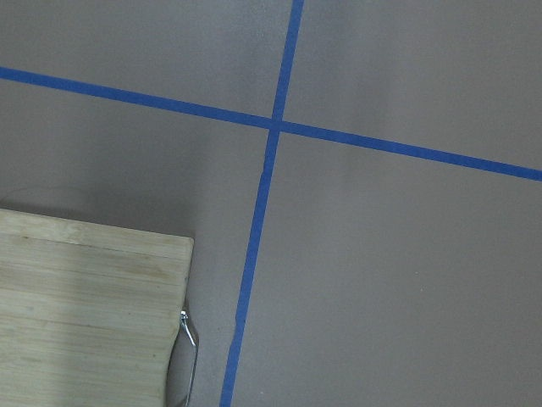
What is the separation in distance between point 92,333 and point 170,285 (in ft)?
0.252

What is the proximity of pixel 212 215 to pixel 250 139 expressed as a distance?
7.8 cm

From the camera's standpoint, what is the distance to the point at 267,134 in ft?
1.186

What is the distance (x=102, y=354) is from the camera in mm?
333

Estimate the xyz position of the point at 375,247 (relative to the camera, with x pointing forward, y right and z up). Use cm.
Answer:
(36.9, 9.7, -4.2)

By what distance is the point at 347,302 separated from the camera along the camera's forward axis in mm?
366

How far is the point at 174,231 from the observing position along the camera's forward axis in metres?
0.355

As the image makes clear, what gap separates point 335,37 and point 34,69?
274mm

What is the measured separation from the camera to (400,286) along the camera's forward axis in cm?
37.0

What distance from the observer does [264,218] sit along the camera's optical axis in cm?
36.1

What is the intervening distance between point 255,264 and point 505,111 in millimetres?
282

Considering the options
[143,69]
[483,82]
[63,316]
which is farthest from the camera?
[483,82]

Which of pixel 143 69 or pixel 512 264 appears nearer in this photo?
pixel 143 69

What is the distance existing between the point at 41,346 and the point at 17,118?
0.199 meters

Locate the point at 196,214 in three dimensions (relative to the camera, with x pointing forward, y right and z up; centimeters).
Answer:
(35.6, -6.8, -1.1)

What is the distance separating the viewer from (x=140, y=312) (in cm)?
33.5

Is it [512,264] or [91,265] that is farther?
[512,264]

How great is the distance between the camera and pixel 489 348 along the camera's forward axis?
0.376 metres

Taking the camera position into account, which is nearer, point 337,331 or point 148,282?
point 148,282

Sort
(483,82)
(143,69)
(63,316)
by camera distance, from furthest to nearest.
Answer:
(483,82), (143,69), (63,316)

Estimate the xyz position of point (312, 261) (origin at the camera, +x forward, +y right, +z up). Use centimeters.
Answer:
(36.4, 3.8, -5.5)

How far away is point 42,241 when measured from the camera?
329mm

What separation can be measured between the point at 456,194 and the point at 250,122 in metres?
0.208
